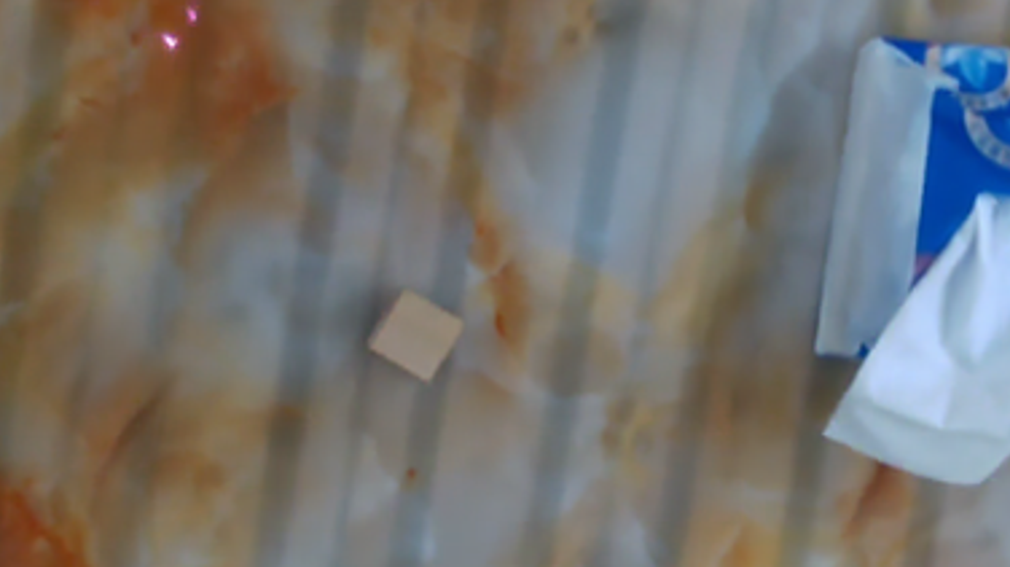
- Please tell me the depth of the small block at 417,331 as seen from the camera.
- It's about 34.1 centimeters away.
- how wide would u say the small block at 417,331 is
- 2.0 centimeters wide.
